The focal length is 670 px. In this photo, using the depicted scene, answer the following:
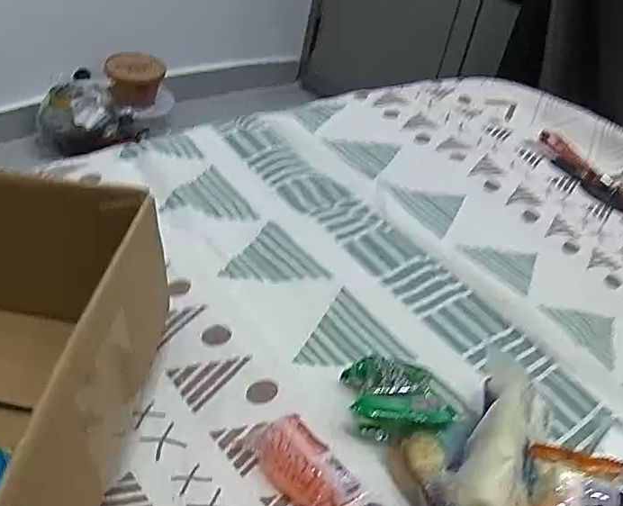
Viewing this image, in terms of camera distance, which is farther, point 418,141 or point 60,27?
point 60,27

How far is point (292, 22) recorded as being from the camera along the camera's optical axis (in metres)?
1.742

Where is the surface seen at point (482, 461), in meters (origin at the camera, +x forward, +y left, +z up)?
(0.272, -0.075, -0.087)

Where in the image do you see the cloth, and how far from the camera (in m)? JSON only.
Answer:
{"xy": [521, 249], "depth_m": 0.515}

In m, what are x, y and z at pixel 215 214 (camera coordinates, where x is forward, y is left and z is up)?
(0.483, 0.069, 0.029)

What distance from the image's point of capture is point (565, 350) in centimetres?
42.4

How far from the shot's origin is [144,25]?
1463 mm

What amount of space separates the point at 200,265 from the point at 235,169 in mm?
132

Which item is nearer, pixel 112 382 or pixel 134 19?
pixel 112 382

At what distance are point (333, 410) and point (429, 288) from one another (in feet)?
0.470

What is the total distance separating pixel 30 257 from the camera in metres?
0.342

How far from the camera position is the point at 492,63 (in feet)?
4.577

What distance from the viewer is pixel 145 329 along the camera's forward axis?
1.020ft

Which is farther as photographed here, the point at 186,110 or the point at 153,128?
the point at 186,110

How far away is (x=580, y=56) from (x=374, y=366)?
66.2cm

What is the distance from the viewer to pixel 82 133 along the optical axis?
1298 mm

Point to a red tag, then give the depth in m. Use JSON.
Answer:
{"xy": [607, 182], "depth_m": 0.640}

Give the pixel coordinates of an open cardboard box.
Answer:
(35,393)

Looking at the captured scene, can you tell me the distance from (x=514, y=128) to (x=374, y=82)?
3.322ft

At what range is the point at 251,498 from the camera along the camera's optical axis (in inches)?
11.76
